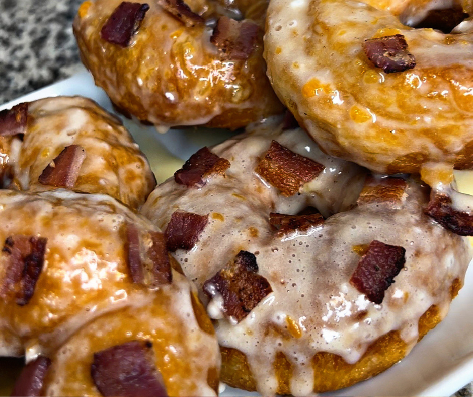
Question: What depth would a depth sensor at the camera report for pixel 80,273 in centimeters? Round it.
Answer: 19 centimeters

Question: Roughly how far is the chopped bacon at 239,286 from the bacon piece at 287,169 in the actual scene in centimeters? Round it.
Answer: 4 centimeters

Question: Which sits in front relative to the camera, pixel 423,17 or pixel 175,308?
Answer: Pixel 175,308

